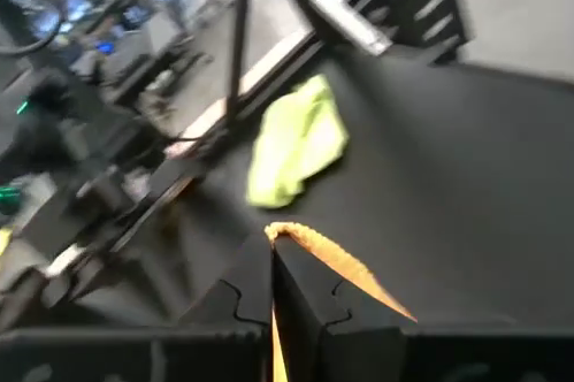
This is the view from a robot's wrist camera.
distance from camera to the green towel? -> 47.1 centimeters
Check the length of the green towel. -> 15.5 centimeters
